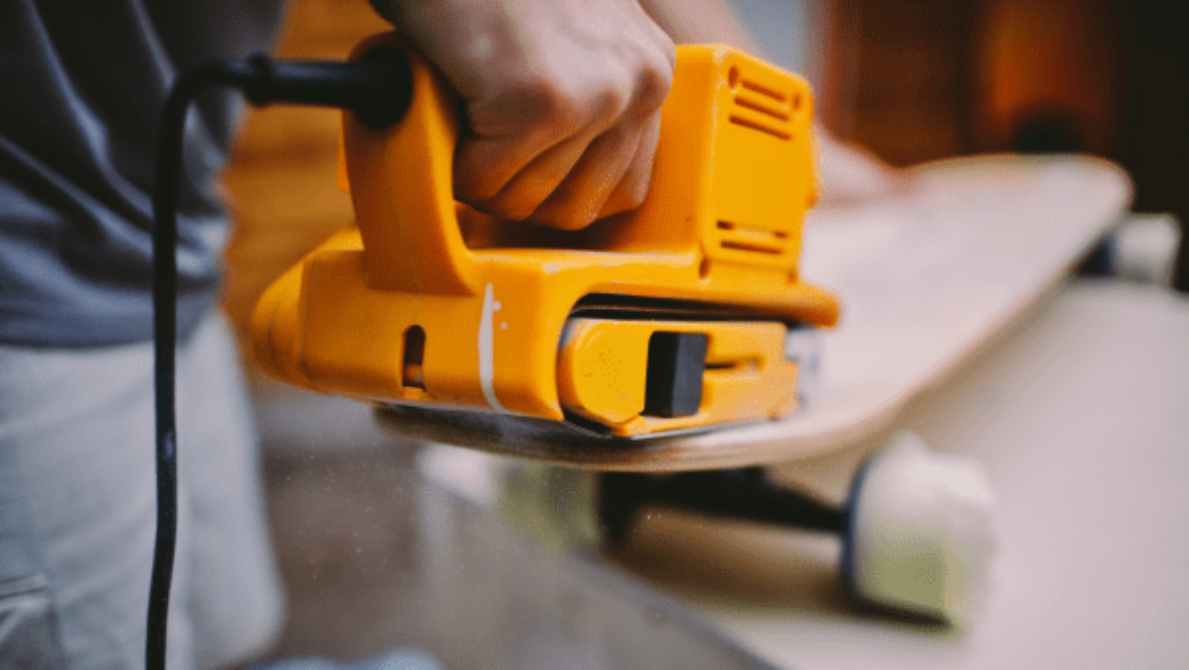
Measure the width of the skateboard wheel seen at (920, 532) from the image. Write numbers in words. Five centimetres.
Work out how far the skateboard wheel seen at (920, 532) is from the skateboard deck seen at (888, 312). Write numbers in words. Twenty-one centimetres.
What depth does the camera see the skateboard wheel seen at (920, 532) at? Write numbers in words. Twenty-five centimetres.
